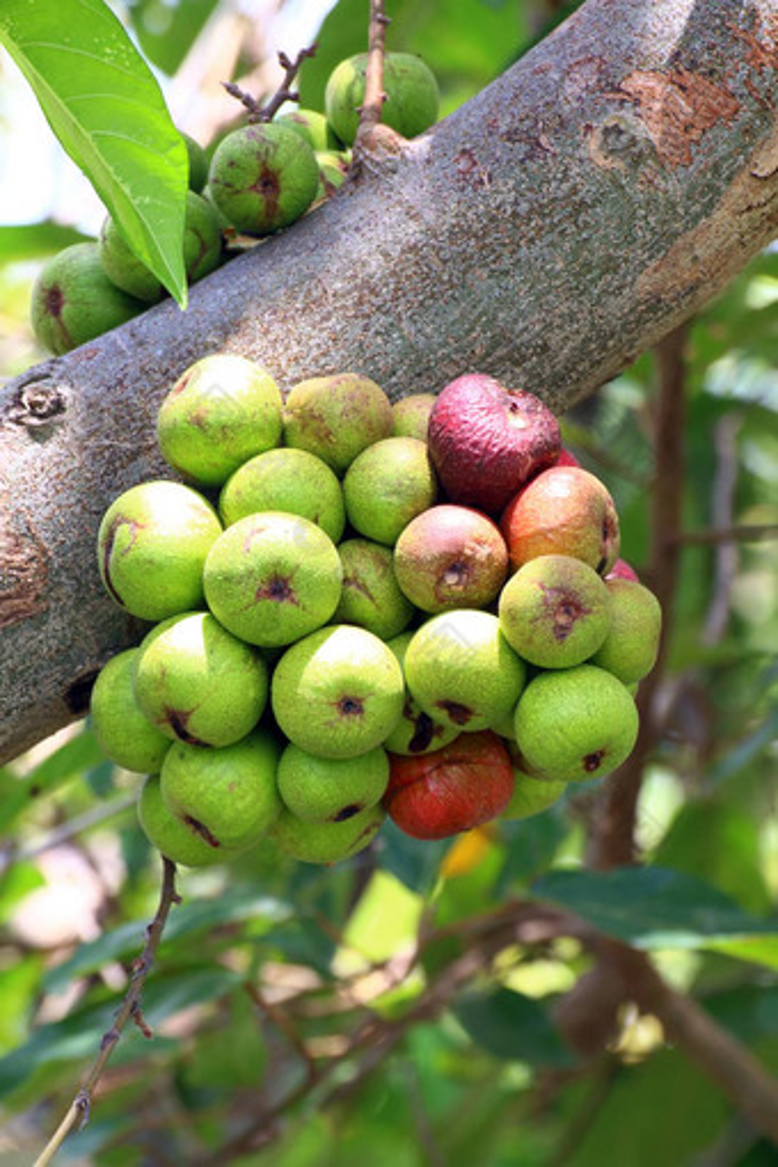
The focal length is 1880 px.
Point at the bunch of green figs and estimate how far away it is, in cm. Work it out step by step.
Pixel: (362, 614)
Opposite edges: (106, 664), (651, 596)
Size in pixels = √((651 - 106)² + (664 - 596)²) = 549 px
True size ≈ 13.9 cm
Depth = focal length · true size / size in pixels = 1880 · 13.9 / 549 = 47.6 cm
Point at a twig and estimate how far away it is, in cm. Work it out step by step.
Pixel: (662, 584)
Opposite edges: (616, 863), (685, 328)
Size in pixels = √((685 - 616)² + (863 - 328)²) = 539 px
True size ≈ 23.2 cm
Depth = focal length · true size / size in pixels = 1880 · 23.2 / 539 = 80.9 cm
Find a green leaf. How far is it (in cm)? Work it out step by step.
Pixel: (511, 1028)
Opposite edges: (458, 1001), (570, 1058)
Size in pixels = √((570 - 458)² + (1058 - 1001)²) = 126 px
True size ≈ 5.3 cm
Depth = focal length · true size / size in pixels = 1880 · 5.3 / 126 = 79.1 cm
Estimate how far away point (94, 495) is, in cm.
51.0
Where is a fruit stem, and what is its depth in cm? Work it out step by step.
Pixel: (280, 90)
Opposite edges: (248, 108), (314, 53)
Size in pixels = √((314 - 248)² + (108 - 53)²) = 86 px
True size ≈ 2.6 cm
Depth = focal length · true size / size in pixels = 1880 · 2.6 / 86 = 56.8 cm
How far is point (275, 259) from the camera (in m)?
0.535
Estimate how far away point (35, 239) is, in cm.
74.5
